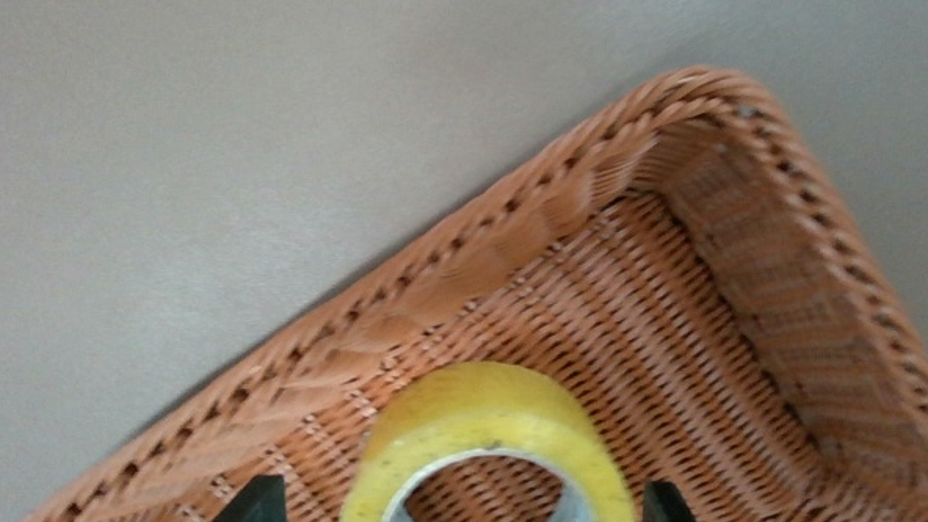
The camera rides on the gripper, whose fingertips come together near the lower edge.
the brown basket at pixel x=673, y=262 left or right of hand	right
